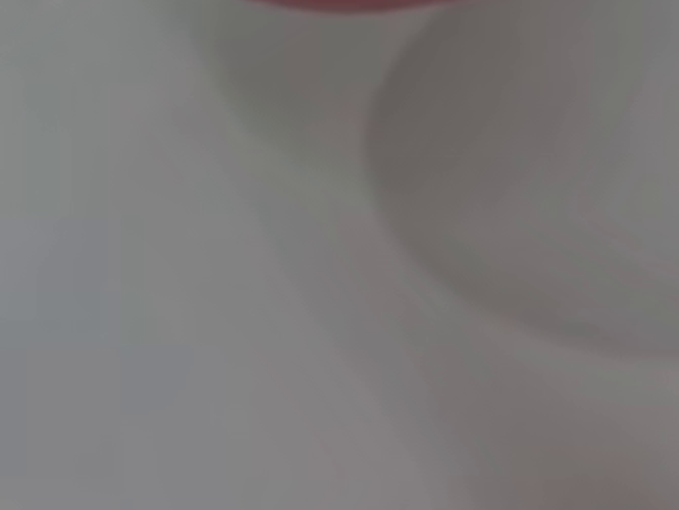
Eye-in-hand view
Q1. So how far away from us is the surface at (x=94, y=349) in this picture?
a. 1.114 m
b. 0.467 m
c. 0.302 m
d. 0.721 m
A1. c.

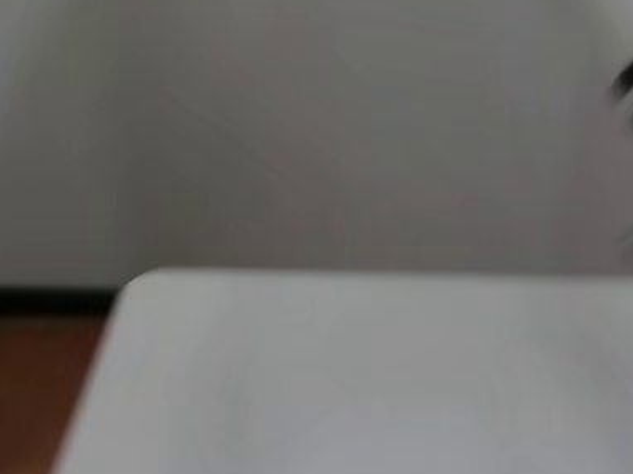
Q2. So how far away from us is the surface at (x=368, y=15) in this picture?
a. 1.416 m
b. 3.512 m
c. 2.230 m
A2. a.

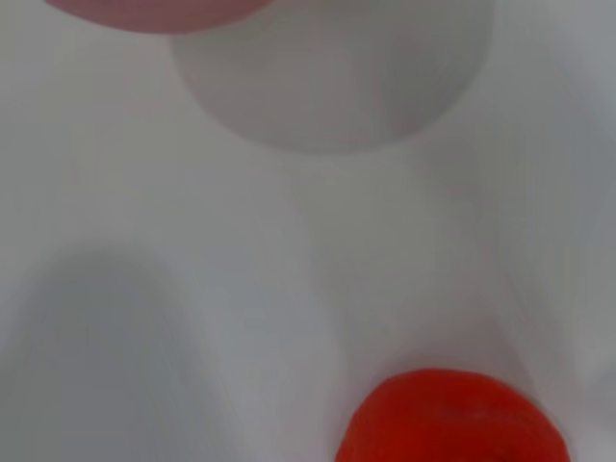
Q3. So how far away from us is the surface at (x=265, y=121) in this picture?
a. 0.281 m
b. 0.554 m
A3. a.

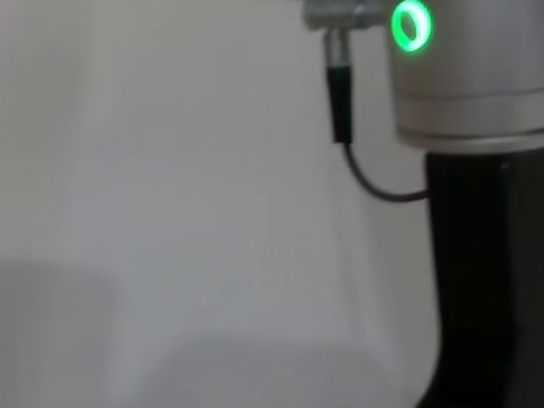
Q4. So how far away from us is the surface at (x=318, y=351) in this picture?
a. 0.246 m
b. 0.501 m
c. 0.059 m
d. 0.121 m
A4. b.

